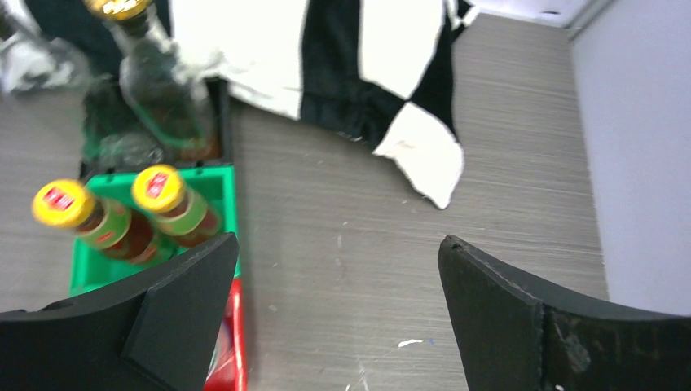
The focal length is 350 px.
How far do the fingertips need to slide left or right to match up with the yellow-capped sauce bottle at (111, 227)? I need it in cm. 18.0 cm to the left.
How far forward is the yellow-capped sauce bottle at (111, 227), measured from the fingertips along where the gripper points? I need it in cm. 8.0 cm.
